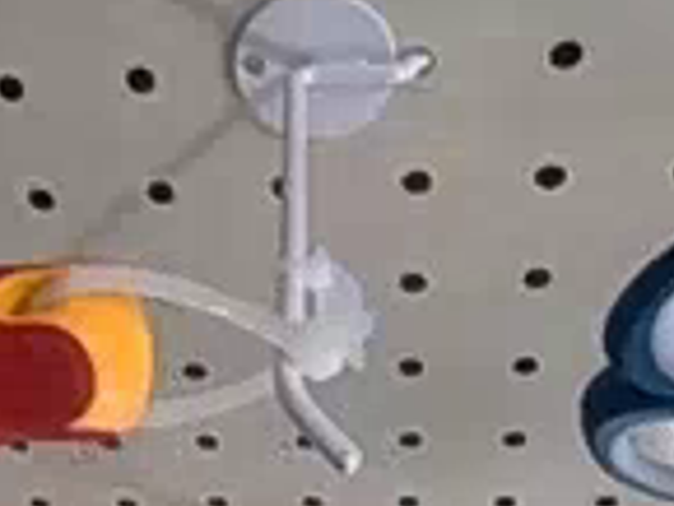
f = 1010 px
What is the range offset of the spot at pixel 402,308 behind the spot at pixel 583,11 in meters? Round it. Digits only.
0.05
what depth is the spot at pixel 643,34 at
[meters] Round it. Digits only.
0.21
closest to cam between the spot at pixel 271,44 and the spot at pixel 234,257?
spot at pixel 271,44
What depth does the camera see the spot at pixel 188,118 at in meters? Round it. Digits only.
0.22
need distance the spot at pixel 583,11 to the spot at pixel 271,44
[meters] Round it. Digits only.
0.06
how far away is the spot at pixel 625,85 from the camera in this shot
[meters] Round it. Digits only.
0.22
